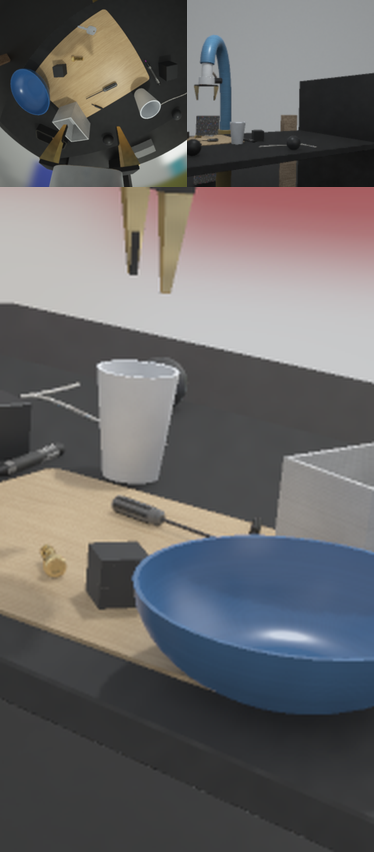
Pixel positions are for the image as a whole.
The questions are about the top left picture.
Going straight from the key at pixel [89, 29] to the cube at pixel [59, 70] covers 5.8 inches.
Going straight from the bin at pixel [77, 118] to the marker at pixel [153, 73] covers 11.9 inches.
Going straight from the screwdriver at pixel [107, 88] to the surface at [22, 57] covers 58.6 inches.
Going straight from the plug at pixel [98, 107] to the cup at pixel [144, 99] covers 6.7 inches.
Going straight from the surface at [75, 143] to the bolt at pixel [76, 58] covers 18.9 inches.
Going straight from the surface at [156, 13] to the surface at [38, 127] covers 27.9 inches.
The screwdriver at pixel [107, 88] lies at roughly 11.9 inches from the camera.
